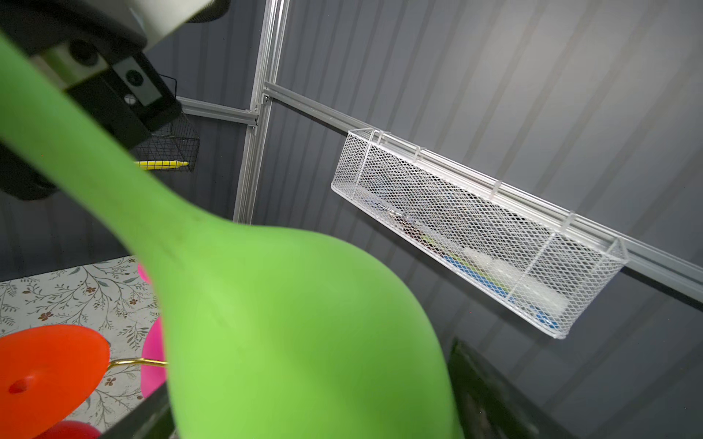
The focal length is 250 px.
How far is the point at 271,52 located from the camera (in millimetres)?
705

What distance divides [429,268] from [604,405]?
295 mm

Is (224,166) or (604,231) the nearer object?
(604,231)

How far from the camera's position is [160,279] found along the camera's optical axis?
62 mm

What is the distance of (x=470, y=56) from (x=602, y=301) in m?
0.396

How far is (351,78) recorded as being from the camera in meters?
0.569

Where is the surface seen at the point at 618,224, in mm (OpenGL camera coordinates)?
(370, -11, -327)

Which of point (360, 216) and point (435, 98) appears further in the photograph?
point (360, 216)

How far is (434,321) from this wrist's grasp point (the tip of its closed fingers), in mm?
480

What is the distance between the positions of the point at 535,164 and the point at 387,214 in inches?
9.14

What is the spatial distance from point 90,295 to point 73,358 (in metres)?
0.494

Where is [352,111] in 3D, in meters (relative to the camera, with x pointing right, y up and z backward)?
(0.027, 0.228, -0.578)

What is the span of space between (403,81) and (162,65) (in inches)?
21.33

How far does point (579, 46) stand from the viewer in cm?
32.6

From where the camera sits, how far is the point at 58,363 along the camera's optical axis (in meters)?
0.157

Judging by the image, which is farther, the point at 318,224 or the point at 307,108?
the point at 318,224

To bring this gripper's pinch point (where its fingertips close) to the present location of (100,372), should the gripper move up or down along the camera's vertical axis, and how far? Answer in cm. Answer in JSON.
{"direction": "down", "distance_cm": 4.5}

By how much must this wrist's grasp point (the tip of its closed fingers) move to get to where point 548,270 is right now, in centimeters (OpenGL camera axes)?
(23.9, -0.9, -18.8)

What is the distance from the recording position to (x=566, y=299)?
0.284 metres

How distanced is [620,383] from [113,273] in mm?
953

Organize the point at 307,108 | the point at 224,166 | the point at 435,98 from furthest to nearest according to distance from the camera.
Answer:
the point at 224,166
the point at 307,108
the point at 435,98

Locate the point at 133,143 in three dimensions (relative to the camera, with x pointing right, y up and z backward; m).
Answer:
(-0.095, 0.031, -0.113)

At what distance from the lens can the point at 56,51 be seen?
0.075m

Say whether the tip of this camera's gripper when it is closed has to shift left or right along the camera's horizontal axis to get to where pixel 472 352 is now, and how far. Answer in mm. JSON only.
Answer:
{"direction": "right", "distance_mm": 44}

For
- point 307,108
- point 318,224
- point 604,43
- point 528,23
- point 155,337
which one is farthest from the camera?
point 318,224

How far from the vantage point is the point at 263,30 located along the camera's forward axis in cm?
68.2

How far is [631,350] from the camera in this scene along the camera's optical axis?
1.096ft
